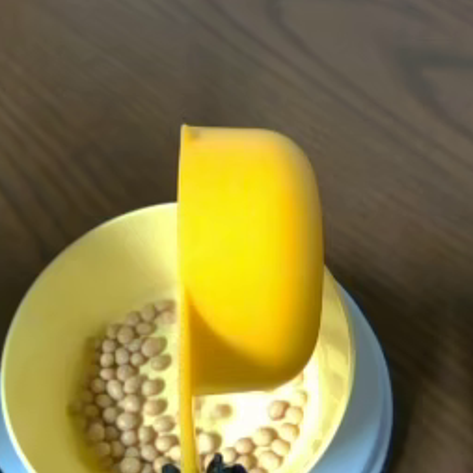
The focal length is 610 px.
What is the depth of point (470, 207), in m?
0.300
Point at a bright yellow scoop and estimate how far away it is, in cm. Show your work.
Location: (252, 259)
Edges: (182, 315), (320, 314)
Apparent size = √((320 − 182)² + (315 − 314)²) = 138 px
Real size ≈ 2.6 cm
Depth = focal length × real size / apparent size = 610 × 2.6 / 138 = 11.5 cm
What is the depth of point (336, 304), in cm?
19.5
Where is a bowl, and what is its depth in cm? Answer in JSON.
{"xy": [112, 272], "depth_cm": 23.8}
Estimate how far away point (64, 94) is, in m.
0.396
